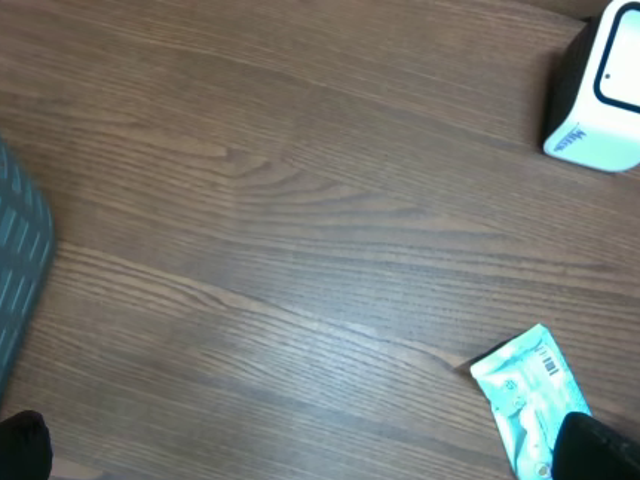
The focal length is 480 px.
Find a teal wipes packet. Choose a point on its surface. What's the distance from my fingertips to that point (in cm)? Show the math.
Where the fingertips would meet: at (290, 440), depth ≈ 9.5 cm
Teal wipes packet: at (521, 373), depth ≈ 40.4 cm
Ahead = object depth − fingertip depth = 40.4 − 9.5 = 30.9 cm
Right of the fingertips ≈ 19.1 cm
Down from the fingertips ≈ 5.4 cm
Straight-line distance = √(ahead² + right² + down²) = √(30.9² + 19.1² + 5.4²) = 36.7 cm
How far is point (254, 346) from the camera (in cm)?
39.6
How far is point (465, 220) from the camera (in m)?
0.44
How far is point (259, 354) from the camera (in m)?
0.40
